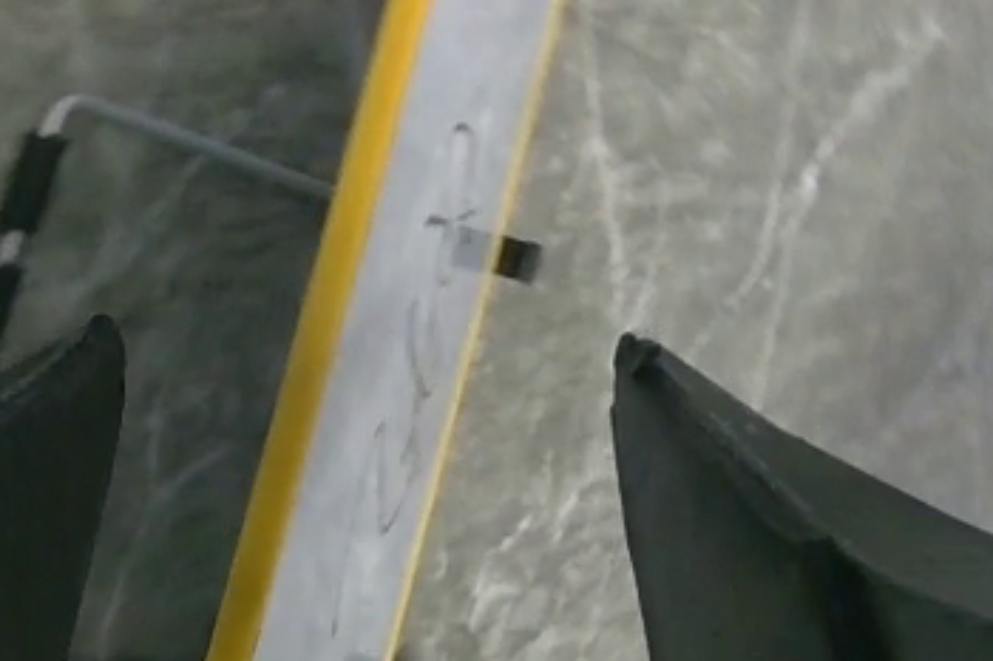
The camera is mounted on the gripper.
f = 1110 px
- fingertips to the board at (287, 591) (cm): 4.1
